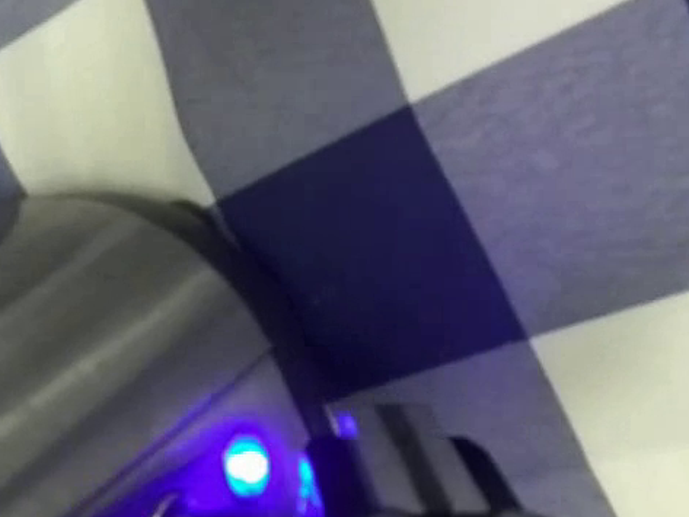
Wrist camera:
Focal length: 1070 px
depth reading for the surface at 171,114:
20 centimetres
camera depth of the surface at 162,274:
18 centimetres
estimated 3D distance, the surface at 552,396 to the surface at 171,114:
9 centimetres
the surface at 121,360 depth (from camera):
16 centimetres
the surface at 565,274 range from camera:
18 centimetres
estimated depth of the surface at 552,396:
19 centimetres
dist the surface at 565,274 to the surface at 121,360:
7 centimetres
